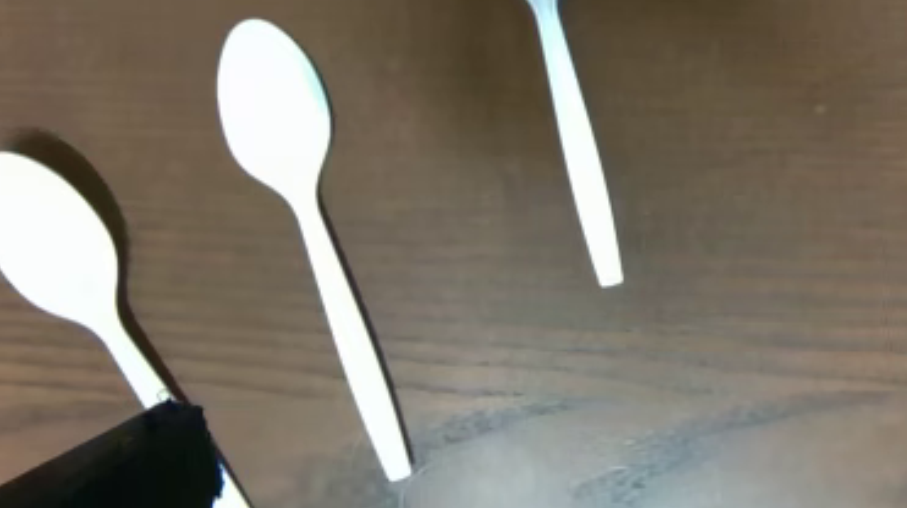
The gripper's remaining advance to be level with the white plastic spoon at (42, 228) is 0.162 m.
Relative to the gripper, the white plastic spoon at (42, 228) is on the left.
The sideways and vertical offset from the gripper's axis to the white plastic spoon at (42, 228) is 0.182 m to the left and 0.065 m down.
